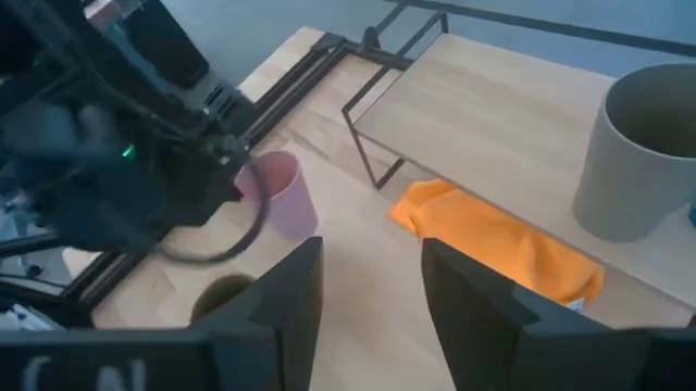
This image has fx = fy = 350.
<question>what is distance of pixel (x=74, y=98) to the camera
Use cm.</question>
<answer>Roughly 20.9 cm from the viewpoint.</answer>
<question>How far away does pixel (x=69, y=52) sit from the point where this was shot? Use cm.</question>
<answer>20.3 cm.</answer>
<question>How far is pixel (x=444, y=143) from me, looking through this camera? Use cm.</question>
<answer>Estimated at 39.8 cm.</answer>
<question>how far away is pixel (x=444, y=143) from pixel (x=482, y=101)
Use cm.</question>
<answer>roughly 7.1 cm</answer>
